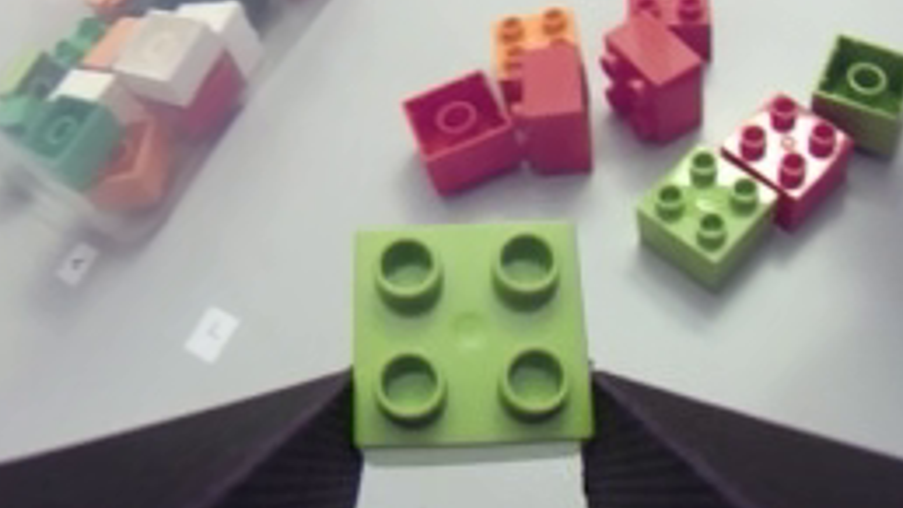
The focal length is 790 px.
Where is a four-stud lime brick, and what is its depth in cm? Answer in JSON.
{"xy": [467, 331], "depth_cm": 10.1}
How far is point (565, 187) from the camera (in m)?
0.269
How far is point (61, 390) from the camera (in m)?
0.264
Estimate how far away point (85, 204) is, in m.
0.272
